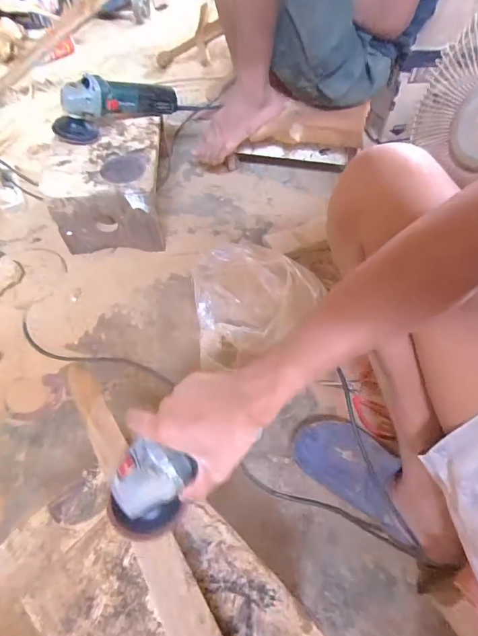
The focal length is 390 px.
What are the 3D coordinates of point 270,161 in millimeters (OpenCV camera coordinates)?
(90, -442, 1102)

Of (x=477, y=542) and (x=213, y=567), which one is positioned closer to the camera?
(x=477, y=542)

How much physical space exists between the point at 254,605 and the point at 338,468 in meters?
0.243

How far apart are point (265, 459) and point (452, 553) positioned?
29.4cm

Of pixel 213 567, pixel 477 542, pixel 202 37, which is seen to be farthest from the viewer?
pixel 202 37

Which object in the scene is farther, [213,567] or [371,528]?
[371,528]

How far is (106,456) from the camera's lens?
496 mm

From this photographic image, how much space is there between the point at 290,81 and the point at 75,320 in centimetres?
74.1

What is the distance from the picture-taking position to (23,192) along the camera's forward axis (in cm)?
99.1

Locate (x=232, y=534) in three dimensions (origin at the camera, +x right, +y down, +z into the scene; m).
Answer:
(-0.008, 0.261, 0.471)

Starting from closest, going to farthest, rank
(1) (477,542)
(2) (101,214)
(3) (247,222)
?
(1) (477,542) → (2) (101,214) → (3) (247,222)

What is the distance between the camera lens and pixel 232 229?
1008 millimetres

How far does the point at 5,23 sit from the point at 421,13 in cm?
139.5

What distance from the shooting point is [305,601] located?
567 mm

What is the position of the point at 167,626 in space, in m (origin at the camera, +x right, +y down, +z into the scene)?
(-0.073, 0.316, 0.401)

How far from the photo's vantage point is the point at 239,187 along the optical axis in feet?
3.534

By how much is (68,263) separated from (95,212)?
17.0 centimetres

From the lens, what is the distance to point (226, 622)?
0.422 metres

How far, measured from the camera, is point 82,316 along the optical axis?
0.856m

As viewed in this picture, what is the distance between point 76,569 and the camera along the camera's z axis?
44.6cm

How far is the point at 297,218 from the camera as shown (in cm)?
105.1

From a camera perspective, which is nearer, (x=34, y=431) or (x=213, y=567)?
(x=213, y=567)

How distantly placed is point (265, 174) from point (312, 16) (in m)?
0.372
